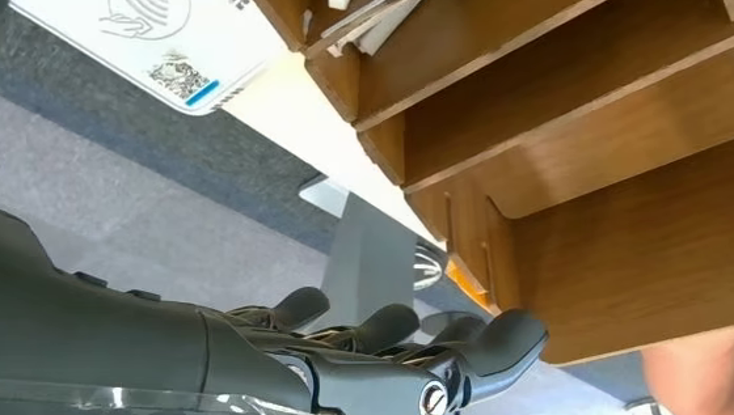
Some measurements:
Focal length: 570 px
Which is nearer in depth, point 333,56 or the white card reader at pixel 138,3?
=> point 333,56
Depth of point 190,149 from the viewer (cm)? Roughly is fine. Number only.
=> 147
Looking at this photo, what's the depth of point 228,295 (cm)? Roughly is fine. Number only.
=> 220
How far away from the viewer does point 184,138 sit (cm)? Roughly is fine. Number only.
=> 143
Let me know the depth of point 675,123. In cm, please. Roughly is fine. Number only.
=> 19
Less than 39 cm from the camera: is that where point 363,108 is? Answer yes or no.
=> yes
